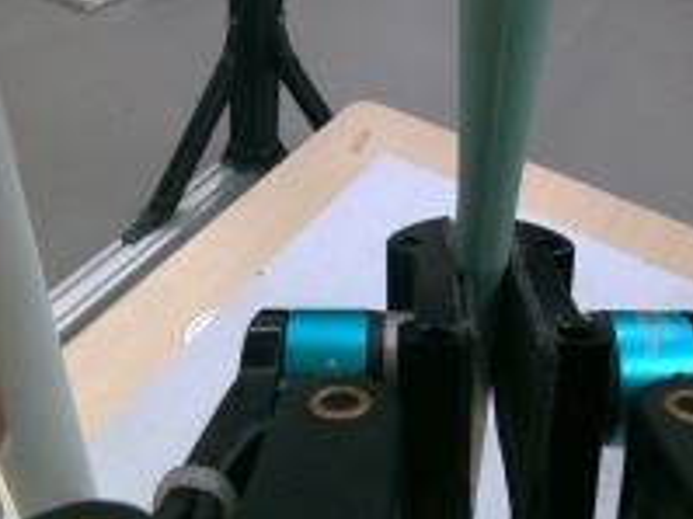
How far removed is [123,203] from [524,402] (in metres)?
1.58

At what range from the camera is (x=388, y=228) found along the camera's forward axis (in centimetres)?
61.7

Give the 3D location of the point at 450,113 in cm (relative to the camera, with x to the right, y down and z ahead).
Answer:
(27.7, -38.4, 196.6)

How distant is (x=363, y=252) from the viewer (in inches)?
23.37

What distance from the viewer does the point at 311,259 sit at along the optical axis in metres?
0.58

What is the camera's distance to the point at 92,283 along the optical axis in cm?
139.7

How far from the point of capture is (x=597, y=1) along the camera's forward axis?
102.69 inches

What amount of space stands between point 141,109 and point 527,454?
1.88 meters

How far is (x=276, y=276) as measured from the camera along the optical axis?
1.851 ft

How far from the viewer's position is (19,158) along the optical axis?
5.482ft

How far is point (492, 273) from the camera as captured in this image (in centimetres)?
9.4

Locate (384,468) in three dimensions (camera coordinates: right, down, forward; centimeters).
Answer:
(0.3, 1.7, 6.3)

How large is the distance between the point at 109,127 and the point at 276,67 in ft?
1.60

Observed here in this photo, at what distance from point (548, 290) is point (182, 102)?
188.7 centimetres

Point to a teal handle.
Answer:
(517, 1)

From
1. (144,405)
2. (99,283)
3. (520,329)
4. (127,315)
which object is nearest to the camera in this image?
(520,329)

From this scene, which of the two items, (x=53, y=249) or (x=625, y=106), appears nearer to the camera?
(x=53, y=249)

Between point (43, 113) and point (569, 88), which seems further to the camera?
point (569, 88)
